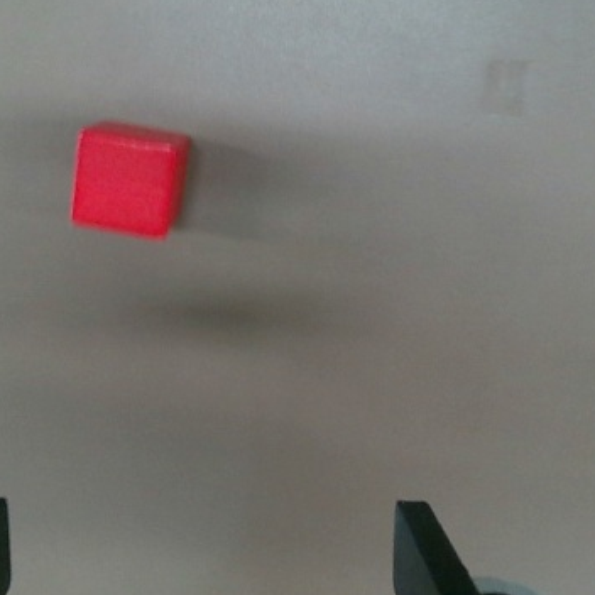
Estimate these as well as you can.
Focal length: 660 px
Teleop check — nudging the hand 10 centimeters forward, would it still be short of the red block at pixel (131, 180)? Yep
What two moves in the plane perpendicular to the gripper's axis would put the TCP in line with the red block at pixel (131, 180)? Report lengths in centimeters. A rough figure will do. Left 5 centimeters and up 9 centimeters
